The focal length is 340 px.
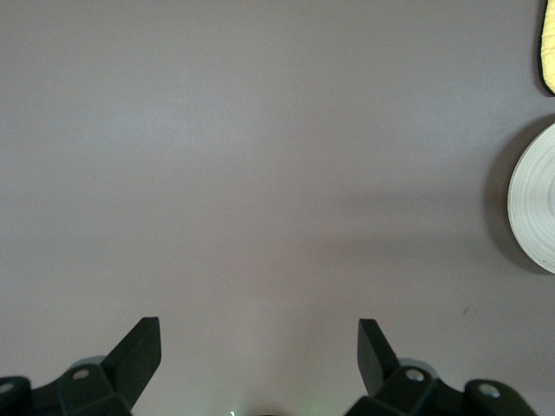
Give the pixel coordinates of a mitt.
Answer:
(548,48)

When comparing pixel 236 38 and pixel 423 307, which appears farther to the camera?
pixel 423 307

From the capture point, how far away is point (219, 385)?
68.9cm

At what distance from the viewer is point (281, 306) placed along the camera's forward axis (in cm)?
65.6

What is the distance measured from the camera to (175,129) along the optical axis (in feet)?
1.98

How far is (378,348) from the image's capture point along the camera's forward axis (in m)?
0.12

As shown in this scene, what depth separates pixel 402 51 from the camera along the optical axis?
571mm

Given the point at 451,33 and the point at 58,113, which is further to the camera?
the point at 58,113

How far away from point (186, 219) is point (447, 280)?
20.05 inches

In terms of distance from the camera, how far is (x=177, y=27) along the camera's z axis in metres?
0.57

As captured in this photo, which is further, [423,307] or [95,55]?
[423,307]

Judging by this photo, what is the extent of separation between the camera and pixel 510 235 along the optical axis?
0.62 metres

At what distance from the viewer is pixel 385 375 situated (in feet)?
0.38

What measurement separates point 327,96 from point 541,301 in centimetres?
56.5

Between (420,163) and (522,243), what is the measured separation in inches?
8.98

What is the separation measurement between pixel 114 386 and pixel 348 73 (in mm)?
580

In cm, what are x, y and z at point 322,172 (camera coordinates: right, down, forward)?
(7.6, -7.0, 60.9)

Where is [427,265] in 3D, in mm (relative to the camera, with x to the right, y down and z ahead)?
(278, 102, 635)

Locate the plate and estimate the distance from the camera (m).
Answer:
[537,212], 0.588 m
